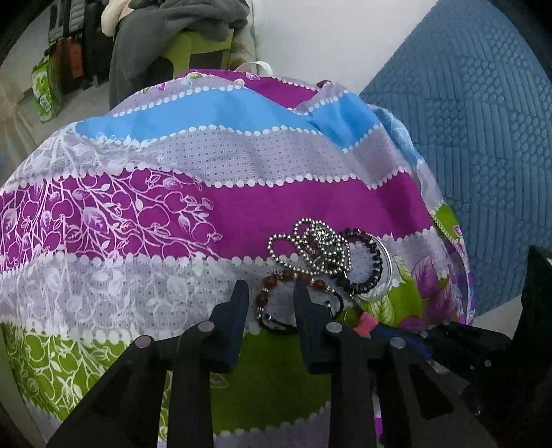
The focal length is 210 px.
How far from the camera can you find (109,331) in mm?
82

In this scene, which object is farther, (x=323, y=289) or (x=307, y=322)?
(x=323, y=289)

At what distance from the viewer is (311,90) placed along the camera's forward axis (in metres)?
0.243

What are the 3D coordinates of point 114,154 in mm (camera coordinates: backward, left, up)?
(-122, 119, 59)

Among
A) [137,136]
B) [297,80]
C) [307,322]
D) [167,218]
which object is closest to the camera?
[307,322]

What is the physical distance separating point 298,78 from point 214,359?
1.871 feet

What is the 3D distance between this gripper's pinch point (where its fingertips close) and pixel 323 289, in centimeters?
3.8

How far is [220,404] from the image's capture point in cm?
8.6

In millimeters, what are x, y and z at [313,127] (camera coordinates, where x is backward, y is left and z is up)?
(-207, -45, 112)

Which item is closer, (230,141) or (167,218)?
(167,218)

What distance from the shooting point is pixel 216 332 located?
76 mm

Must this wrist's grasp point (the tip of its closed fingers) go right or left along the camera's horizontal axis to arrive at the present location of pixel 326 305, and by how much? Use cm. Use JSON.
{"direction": "right", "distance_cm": 3.8}

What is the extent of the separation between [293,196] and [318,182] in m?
0.032

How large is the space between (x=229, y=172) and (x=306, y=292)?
0.108 meters

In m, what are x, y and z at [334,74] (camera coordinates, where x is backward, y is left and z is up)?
(-0.334, -0.129, 0.321)

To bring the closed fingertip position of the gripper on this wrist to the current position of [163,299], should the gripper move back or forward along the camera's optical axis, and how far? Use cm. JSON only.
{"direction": "back", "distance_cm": 2.7}

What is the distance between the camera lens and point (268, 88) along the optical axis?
0.222 meters

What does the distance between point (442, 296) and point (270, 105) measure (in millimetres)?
261

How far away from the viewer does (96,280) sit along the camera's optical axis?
0.091m

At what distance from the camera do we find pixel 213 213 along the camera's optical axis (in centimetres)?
13.7

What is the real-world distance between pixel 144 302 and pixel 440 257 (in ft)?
0.796

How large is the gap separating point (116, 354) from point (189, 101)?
0.215 m

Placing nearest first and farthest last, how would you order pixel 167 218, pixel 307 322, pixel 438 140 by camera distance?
pixel 307 322 → pixel 167 218 → pixel 438 140

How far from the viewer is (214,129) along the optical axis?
0.538 ft

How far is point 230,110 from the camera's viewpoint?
17.7cm

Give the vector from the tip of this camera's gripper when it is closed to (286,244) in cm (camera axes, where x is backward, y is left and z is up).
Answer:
(-1.8, -1.1, 2.6)

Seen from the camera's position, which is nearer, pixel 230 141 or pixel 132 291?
pixel 132 291
